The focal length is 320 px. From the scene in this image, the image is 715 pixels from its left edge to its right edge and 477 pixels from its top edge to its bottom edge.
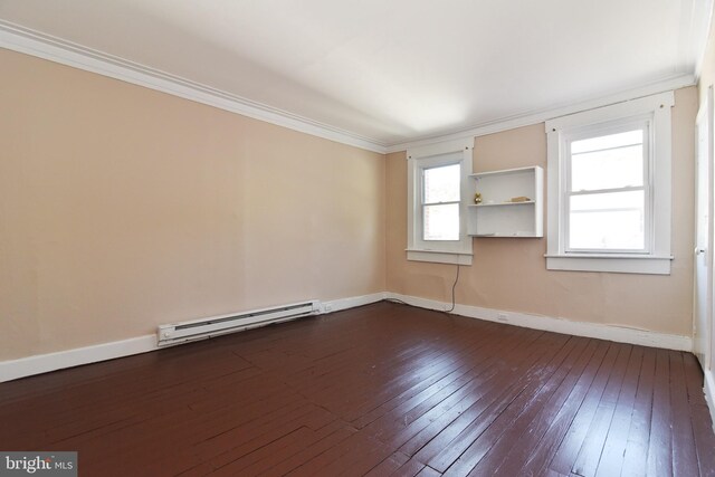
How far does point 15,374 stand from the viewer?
7.85 feet

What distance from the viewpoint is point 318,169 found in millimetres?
4480

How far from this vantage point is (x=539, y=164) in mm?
3877

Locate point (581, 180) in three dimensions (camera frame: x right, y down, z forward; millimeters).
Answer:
(2560, -664, 3621)

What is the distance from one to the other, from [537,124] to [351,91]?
233cm

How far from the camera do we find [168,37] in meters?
2.45

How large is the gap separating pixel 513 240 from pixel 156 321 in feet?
13.6

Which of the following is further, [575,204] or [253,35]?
[575,204]

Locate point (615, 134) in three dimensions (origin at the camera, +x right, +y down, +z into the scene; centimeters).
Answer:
(278, -112, 342)

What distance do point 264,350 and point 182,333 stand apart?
82cm

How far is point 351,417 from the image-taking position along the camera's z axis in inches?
76.5

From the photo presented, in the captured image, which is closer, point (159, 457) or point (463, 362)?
point (159, 457)

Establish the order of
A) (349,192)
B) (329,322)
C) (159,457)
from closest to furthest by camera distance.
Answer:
(159,457) → (329,322) → (349,192)

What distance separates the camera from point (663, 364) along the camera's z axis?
107 inches

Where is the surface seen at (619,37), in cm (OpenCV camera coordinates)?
(199, -153, 240)

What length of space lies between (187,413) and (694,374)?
12.3 ft

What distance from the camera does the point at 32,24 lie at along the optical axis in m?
2.31

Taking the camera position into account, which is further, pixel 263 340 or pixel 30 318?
pixel 263 340

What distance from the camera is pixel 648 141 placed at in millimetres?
3215

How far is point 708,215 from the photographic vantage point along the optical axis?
84.0 inches

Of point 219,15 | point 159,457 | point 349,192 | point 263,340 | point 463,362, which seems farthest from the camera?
point 349,192

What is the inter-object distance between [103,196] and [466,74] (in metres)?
3.46

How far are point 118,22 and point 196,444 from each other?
2853mm
